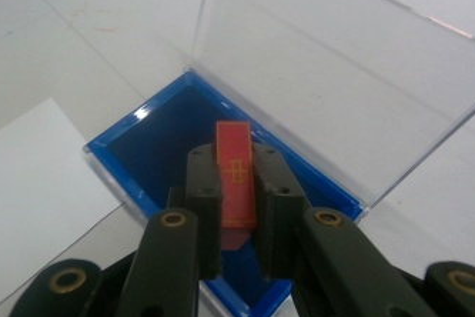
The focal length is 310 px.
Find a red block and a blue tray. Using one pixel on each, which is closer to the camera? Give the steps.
Red block: at (234, 142), depth ≈ 9.7 cm
Blue tray: at (141, 149), depth ≈ 17.9 cm
Depths: 9.7 < 17.9
Answer: red block
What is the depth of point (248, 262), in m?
0.145
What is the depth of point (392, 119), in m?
0.195
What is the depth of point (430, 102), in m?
0.200
